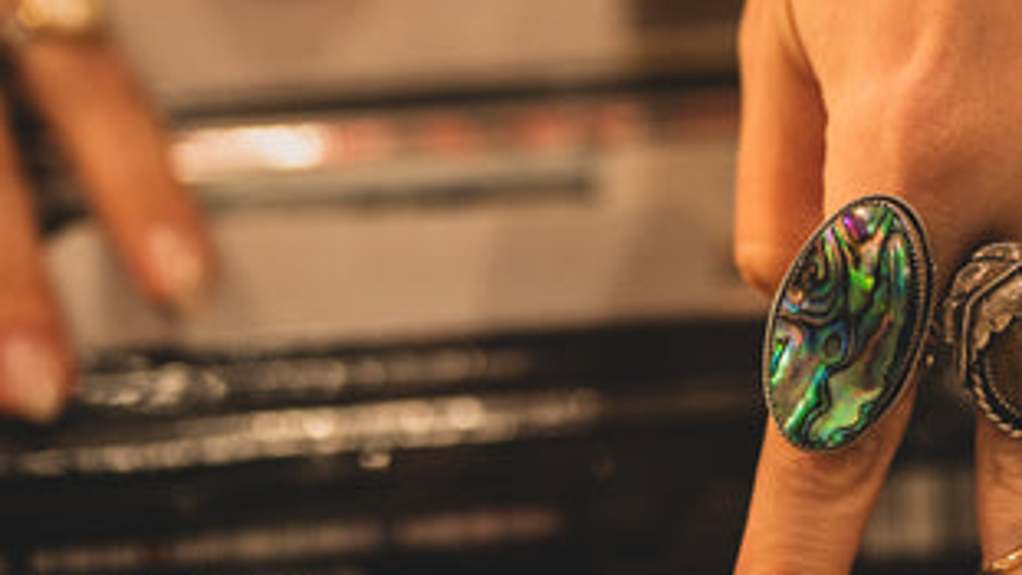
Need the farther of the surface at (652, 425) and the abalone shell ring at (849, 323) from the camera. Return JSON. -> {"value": "surface at (652, 425)"}
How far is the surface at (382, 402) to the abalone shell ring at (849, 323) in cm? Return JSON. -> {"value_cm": 8.7}
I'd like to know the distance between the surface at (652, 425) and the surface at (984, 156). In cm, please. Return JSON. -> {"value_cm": 7.6}
